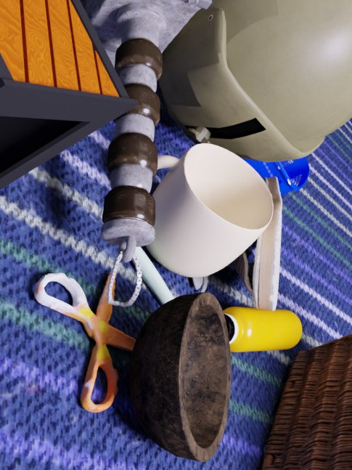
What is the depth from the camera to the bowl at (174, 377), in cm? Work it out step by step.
Opposite edges: (188, 294), (188, 458)
True size parallel to the image plane ≈ 12.4 cm
Size in pixels = 458 − 294 = 164 px
Focal length ≈ 670 px
Depth = focal length × true size / size in pixels = 670 × 12.4 / 164 = 50.7 cm
